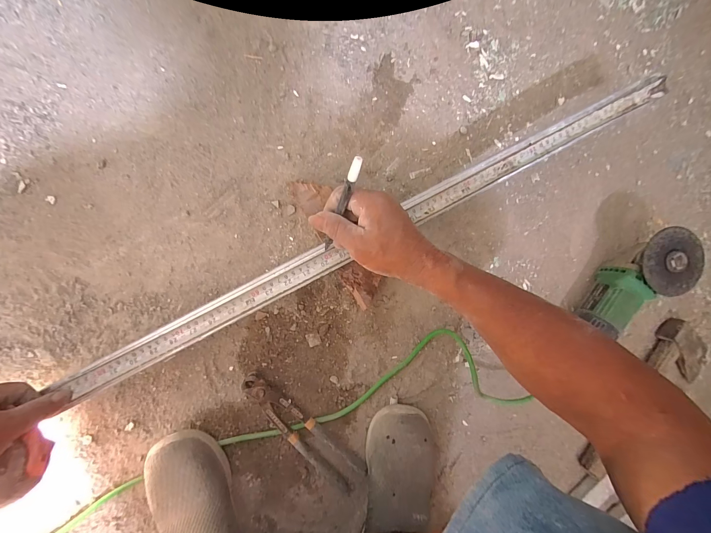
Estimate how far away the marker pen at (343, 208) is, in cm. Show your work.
Edge pixels: (359, 156), (327, 250)
Physical size across the line of sight: about 10.5 cm
Size in the image = sqrt((359 - 327)^2 + (250 - 156)^2) = 99 px
Focal length: about 310 px
Depth = focal length * physical size / size in the image = 310 * 10.5 / 99 = 32.9 cm
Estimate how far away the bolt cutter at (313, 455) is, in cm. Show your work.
Edge pixels: (248, 374), (355, 482)
Physical size across the line of sight: about 21.6 cm
Size in the image = sqrt((355 - 248)^2 + (482 - 374)^2) = 152 px
Depth = focal length * physical size / size in the image = 310 * 21.6 / 152 = 44.1 cm
